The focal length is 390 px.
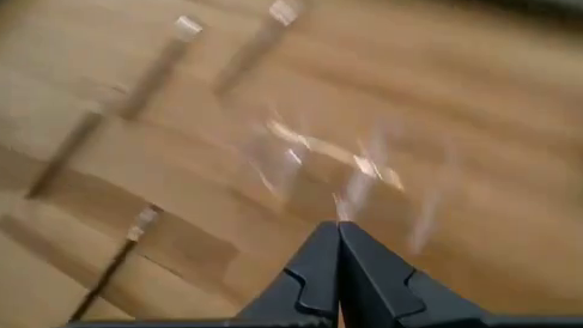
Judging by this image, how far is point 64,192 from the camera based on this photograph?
1.234 feet

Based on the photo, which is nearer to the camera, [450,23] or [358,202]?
[358,202]

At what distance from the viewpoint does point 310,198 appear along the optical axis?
0.334m

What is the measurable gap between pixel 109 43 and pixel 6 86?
0.124 m

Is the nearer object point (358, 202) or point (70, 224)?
point (358, 202)

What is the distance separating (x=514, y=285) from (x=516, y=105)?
0.508ft

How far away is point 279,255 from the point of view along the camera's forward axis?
319 millimetres

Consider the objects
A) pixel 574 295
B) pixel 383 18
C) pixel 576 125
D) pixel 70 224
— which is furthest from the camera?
pixel 383 18

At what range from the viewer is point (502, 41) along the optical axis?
36.1cm

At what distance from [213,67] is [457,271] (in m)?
0.298

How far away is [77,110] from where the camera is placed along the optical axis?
0.413 meters

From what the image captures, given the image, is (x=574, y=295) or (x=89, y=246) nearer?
(x=574, y=295)

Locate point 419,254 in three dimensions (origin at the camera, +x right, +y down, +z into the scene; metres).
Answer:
(0.101, 0.071, 0.301)

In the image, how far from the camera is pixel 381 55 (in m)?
0.378

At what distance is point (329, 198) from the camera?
33.1cm

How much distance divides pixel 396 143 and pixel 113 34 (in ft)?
1.114

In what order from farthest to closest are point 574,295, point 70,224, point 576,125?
point 70,224 → point 576,125 → point 574,295

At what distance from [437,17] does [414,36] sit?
0.108 ft

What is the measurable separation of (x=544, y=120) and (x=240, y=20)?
31.3 cm

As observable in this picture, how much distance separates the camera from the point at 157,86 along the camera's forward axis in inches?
16.05

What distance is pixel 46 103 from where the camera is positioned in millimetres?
423

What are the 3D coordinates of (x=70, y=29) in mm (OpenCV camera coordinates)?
(-258, -157, 462)

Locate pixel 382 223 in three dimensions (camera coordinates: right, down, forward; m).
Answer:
(0.074, 0.048, 0.315)
